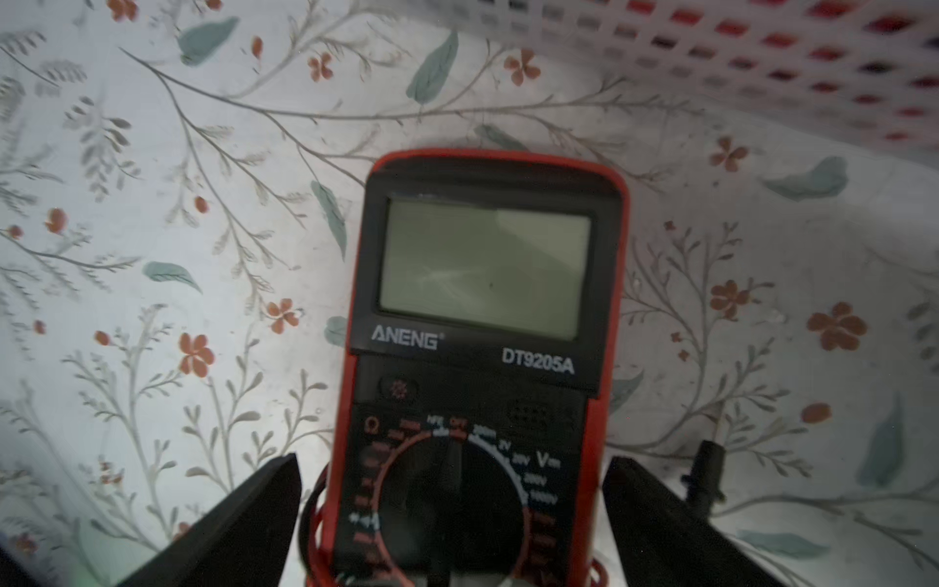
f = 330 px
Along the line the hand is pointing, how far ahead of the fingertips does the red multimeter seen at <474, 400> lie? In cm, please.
1.2
